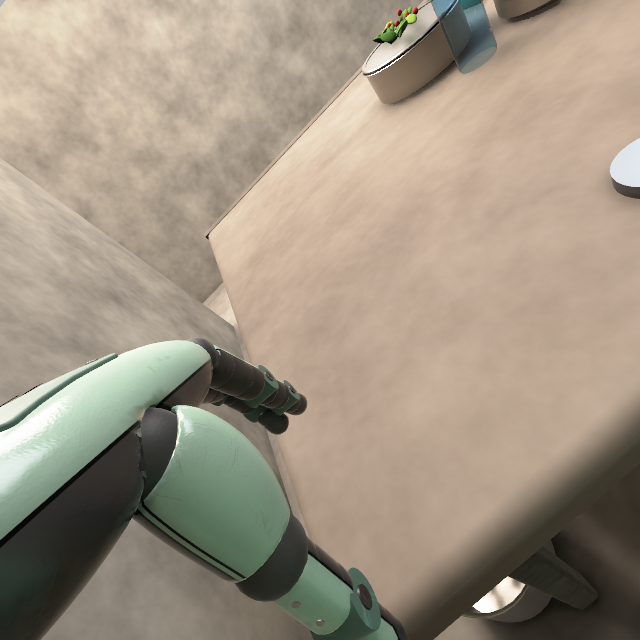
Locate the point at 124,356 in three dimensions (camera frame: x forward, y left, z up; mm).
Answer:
(86, 48, -9)

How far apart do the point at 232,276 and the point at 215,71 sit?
2395mm

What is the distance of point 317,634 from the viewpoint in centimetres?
8.8

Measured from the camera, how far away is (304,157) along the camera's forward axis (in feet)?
3.010

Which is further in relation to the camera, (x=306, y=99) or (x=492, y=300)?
(x=306, y=99)

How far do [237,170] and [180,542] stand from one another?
3015 mm

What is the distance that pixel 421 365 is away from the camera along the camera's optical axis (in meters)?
0.315

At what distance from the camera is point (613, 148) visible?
12.48 inches

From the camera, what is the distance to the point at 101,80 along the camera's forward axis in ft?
7.377

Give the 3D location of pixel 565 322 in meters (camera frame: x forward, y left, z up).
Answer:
(0.257, -0.179, -0.002)

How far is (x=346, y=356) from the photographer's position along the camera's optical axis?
1.259ft

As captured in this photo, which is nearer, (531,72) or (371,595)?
(371,595)

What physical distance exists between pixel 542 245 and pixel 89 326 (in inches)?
51.73

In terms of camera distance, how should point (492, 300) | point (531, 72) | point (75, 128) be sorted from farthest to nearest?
point (75, 128) > point (531, 72) > point (492, 300)

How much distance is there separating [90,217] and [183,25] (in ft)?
4.677

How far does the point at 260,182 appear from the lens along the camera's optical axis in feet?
3.483

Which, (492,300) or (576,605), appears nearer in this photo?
(492,300)

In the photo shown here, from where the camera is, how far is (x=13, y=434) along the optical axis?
0.172ft

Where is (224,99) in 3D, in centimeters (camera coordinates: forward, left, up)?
(252.1, 68.4, 157.8)

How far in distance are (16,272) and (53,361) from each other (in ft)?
1.282

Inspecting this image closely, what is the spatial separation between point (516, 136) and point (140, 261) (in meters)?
2.056

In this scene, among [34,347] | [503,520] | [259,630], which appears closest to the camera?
[503,520]

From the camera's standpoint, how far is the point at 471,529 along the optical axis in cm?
22.1
